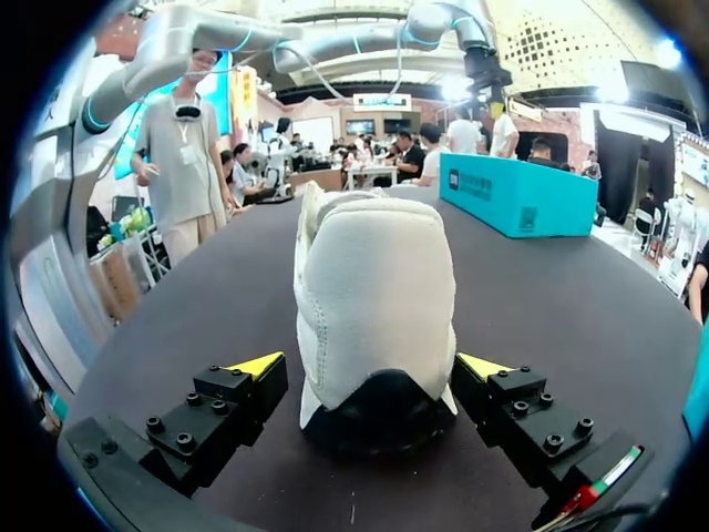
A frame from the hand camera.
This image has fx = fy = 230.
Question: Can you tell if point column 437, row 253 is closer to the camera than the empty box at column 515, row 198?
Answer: yes

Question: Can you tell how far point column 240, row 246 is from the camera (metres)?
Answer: 0.398m

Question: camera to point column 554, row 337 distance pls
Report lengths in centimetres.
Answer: 15.8cm

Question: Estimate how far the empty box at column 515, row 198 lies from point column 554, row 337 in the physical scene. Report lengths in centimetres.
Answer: 26.7cm

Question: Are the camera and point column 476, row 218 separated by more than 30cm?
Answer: yes

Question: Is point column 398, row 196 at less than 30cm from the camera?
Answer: no

